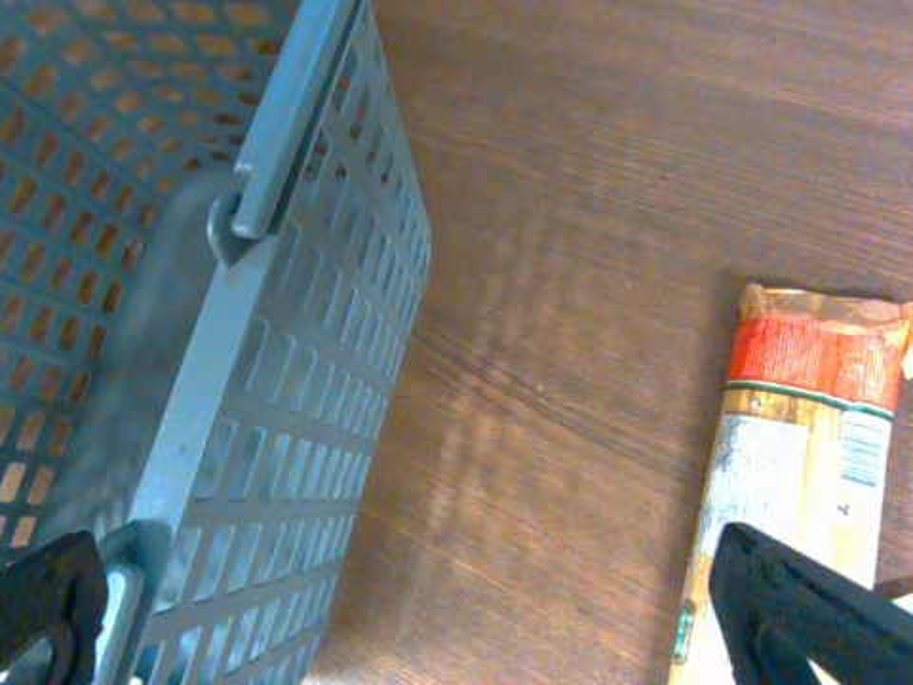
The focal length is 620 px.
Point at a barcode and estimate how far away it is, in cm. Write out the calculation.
Location: (864, 430)
Edge pixels: (857, 482), (868, 416)
Apparent size = sqrt((868 - 857)^2 + (482 - 416)^2) = 67 px
Actual size: about 3.6 cm
Depth = focal length * actual size / apparent size = 620 * 3.6 / 67 = 33.3 cm
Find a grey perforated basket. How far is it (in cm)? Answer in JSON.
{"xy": [71, 379], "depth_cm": 45.0}
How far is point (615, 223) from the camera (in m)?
0.432
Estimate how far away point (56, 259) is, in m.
0.415
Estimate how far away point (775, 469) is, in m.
0.332
